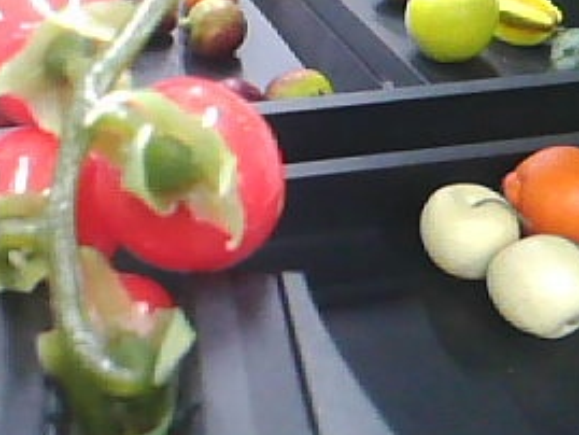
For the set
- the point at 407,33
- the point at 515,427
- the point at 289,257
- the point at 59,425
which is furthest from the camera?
the point at 407,33

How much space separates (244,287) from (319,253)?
920mm

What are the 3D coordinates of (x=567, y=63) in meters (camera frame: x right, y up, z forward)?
(0.325, 0.185, 1.317)

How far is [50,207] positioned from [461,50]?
1284mm

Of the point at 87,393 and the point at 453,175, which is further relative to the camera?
the point at 453,175

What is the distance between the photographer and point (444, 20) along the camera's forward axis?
132.8 cm

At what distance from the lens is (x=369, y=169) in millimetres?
1025

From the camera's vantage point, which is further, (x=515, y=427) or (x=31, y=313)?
(x=515, y=427)

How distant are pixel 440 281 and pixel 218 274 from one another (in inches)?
35.78

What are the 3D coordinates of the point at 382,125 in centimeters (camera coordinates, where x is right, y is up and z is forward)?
(9.7, 9.7, 114.9)

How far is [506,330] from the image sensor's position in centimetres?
96.4

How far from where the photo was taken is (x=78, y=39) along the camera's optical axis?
0.112 meters

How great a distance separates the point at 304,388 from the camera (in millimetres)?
99

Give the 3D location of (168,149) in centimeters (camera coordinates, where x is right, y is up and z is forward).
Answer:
(-1.2, 0.7, 10.8)

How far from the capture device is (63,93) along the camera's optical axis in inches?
4.38

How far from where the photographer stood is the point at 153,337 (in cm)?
10.3

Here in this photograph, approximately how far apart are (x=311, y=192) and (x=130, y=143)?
91.2cm

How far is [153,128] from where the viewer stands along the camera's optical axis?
0.355 feet

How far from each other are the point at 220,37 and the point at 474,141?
329 mm

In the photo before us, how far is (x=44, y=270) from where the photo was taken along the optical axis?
10.5cm

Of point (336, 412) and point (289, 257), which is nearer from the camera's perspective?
point (336, 412)

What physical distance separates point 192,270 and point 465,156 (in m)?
0.967

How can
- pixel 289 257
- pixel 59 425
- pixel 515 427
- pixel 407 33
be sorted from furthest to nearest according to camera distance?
pixel 407 33 > pixel 289 257 > pixel 515 427 > pixel 59 425
